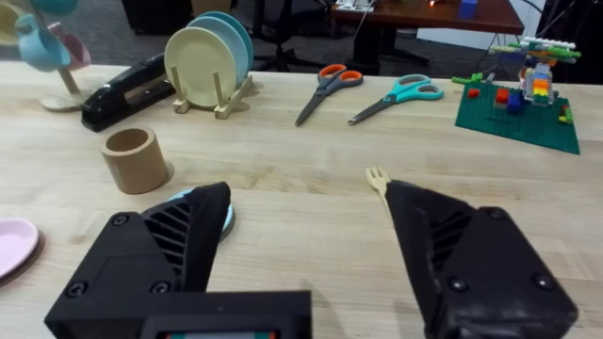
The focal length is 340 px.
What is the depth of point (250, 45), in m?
0.540
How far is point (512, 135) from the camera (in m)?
0.500
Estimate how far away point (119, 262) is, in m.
0.117
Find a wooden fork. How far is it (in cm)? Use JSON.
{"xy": [378, 181], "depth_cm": 41.4}
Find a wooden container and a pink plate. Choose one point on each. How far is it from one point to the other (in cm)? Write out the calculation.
Wooden container: pixel (135, 159), depth ≈ 37.2 cm
Pink plate: pixel (14, 247), depth ≈ 33.7 cm
Difference in the image plane ≈ 13.3 cm
Depth difference = 37.2 − 33.7 = 3.5 cm
Distance = √(difference in the image plane² + depth difference²) = √(13.3² + 3.5²) = 13.8 cm
